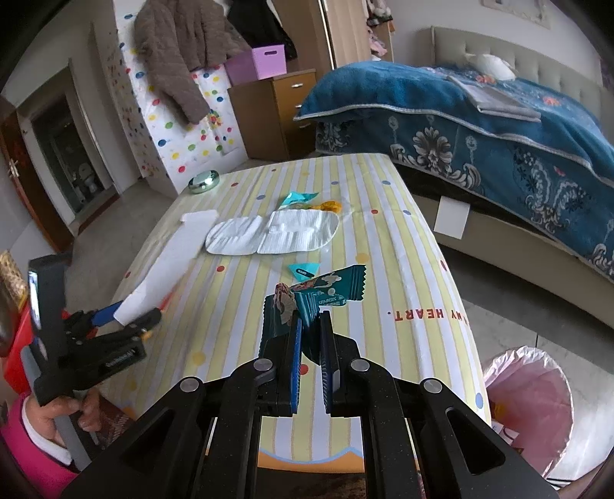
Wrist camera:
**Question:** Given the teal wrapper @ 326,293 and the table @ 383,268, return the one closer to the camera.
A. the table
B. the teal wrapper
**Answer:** B

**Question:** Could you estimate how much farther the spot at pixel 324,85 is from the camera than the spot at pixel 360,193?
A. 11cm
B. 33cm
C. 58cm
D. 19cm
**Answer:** A

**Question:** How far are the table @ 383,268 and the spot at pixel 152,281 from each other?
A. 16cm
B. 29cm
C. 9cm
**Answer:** B

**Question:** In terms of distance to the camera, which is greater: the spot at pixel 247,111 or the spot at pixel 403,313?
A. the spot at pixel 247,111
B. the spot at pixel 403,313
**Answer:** A

